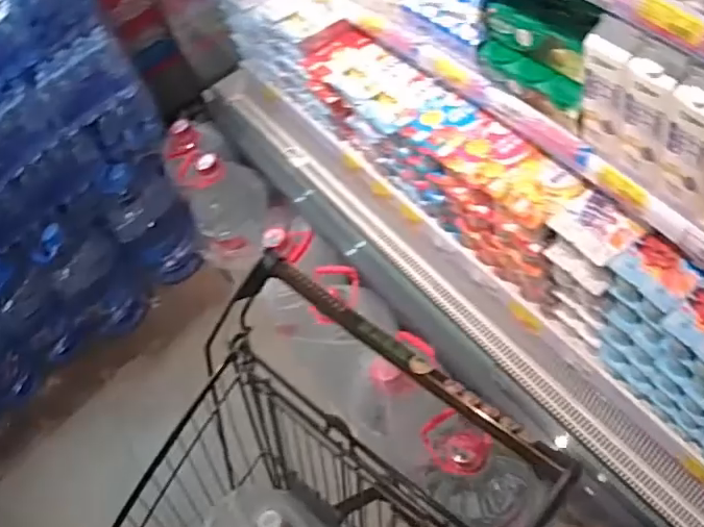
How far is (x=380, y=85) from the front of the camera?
4.218 ft

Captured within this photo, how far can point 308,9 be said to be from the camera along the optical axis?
4.615 feet

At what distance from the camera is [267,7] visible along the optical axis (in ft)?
4.650

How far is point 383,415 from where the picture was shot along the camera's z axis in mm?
1190

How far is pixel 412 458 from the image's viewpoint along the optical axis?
1.137 metres

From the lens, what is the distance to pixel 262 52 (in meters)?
1.636

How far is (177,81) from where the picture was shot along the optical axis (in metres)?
2.097

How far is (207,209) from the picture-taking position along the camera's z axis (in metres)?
1.780
